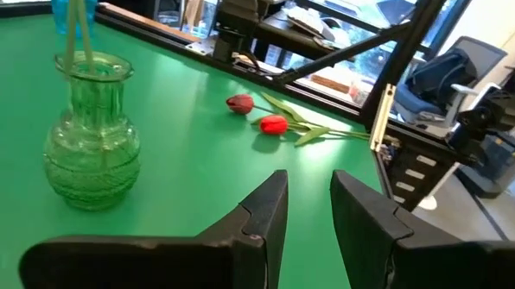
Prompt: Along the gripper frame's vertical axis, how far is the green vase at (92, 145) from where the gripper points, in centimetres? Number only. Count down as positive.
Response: 2.7

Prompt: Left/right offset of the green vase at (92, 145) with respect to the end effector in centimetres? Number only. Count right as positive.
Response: -16.0

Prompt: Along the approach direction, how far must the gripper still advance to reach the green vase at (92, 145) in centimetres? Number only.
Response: 11.0

